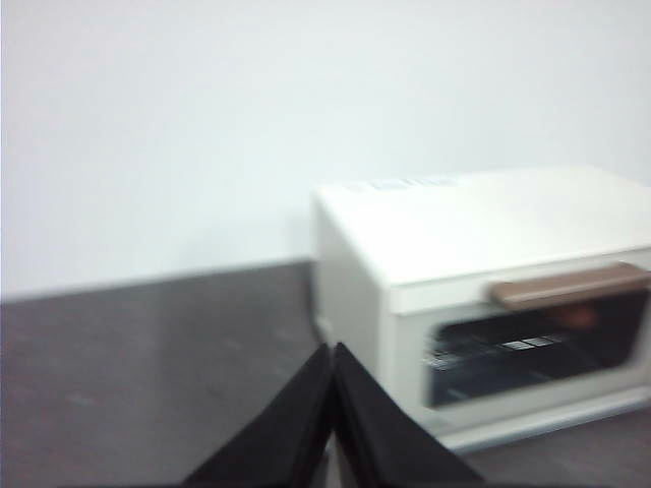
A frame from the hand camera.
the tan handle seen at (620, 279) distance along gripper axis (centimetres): 21.5
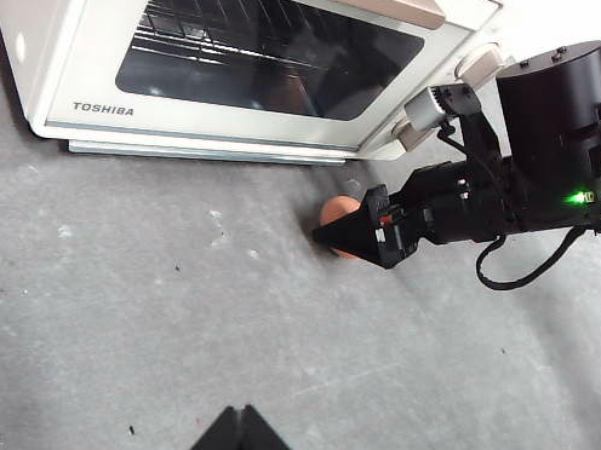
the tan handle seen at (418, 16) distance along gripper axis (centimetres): 26.5
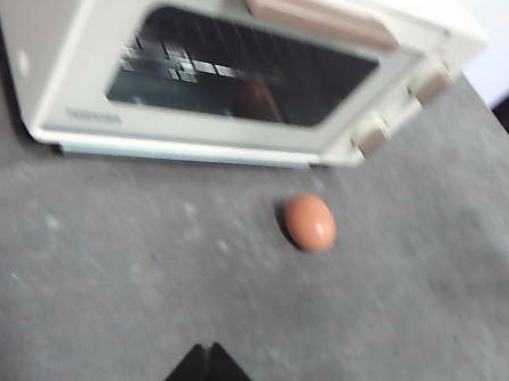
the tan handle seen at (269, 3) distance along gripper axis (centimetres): 22.1
